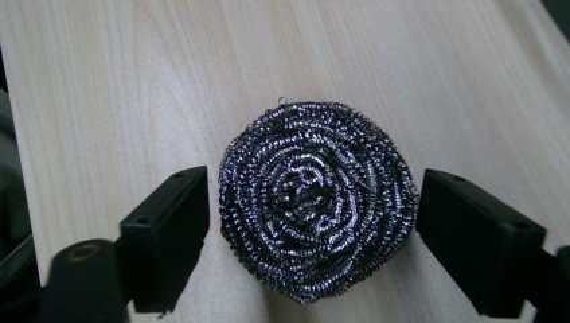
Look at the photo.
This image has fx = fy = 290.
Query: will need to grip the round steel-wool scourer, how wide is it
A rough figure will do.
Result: 57 mm.
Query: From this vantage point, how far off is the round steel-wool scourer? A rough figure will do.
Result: 80 mm.
